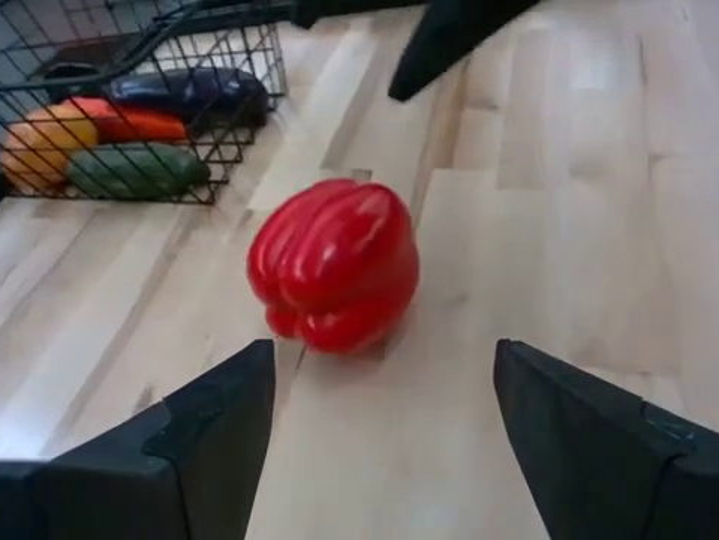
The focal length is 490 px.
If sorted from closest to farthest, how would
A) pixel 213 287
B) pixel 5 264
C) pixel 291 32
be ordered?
pixel 213 287
pixel 5 264
pixel 291 32

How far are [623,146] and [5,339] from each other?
1.417 feet

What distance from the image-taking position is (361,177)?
1.159 ft

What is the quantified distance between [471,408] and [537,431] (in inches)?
5.64

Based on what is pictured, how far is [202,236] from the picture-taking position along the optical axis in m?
0.347

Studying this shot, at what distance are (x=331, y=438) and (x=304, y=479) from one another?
0.071 ft

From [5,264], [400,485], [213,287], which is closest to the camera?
[400,485]

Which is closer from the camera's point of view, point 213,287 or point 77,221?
point 213,287

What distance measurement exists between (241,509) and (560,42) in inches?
17.75

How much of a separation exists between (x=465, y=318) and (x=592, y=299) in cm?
6.4

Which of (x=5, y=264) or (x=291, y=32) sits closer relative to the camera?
(x=5, y=264)

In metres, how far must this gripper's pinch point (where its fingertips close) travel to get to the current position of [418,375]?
0.136

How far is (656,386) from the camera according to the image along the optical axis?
0.214 meters

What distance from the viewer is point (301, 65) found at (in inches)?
19.46

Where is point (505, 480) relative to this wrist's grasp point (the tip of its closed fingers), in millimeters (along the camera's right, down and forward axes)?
(54, 67, 91)

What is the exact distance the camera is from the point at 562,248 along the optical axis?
0.898ft

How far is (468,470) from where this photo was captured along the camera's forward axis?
8.13 inches

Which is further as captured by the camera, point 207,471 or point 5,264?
point 5,264

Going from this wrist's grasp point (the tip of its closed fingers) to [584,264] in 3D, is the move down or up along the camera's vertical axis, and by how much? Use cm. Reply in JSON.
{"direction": "up", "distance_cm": 2.3}

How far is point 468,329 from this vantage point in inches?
9.92

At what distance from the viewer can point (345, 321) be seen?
214 mm

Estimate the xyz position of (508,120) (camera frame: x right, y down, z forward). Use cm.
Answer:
(10.9, -10.9, 36.0)

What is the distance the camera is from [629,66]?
14.67 inches

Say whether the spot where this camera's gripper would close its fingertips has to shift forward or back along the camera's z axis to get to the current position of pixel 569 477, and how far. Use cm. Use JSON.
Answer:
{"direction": "back", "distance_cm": 3.3}

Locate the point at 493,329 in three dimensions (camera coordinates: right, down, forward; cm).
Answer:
(6.8, 3.0, 24.9)

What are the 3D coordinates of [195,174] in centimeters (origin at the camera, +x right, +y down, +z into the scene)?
(-13.0, -7.5, 37.9)

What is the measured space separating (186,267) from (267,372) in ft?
0.841
